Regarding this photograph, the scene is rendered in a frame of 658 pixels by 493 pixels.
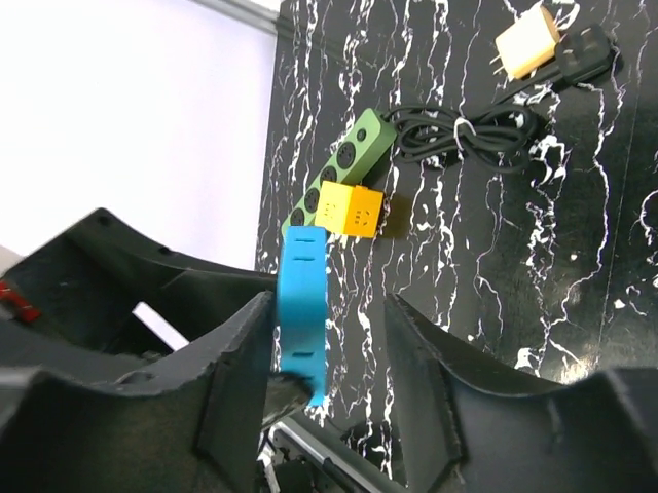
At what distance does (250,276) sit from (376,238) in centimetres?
31.8

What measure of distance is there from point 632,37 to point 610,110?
0.180ft

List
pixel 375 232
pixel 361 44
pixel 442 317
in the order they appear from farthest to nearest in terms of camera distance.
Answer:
pixel 361 44, pixel 375 232, pixel 442 317

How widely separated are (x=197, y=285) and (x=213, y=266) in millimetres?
13

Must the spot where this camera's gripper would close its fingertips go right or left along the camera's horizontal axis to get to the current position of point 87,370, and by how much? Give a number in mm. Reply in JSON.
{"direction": "left", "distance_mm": 81}

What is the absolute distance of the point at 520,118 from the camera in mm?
375

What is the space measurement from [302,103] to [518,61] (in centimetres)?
39.2

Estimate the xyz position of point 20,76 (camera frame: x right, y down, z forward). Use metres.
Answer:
(-0.453, -0.253, 0.577)

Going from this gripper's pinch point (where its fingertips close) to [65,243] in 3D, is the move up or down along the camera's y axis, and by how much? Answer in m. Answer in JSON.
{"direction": "up", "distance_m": 0.023}

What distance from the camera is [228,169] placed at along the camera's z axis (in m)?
0.787

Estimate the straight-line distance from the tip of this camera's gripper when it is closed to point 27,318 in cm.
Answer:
12.8

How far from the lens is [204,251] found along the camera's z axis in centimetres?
78.0

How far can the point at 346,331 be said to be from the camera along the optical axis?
555 millimetres

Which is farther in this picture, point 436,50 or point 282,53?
point 282,53

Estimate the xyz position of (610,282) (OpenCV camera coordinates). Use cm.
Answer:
(21.6, 2.5, 31.1)

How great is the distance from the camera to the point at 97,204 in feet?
2.160

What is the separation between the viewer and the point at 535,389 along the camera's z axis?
6.6 cm

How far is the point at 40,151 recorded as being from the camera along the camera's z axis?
603 millimetres

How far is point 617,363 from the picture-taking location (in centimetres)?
30.5

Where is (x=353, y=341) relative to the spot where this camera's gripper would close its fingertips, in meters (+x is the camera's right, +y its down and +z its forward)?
(0.029, 0.103, 0.395)

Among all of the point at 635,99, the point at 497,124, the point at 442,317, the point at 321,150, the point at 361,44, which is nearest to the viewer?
the point at 635,99

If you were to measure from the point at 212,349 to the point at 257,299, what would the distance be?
0.146 feet

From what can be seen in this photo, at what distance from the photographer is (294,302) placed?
13.5cm

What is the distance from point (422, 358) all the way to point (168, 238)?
726 millimetres

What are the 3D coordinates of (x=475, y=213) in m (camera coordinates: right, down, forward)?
(0.145, -0.038, 0.408)

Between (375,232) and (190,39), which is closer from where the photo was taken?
(375,232)
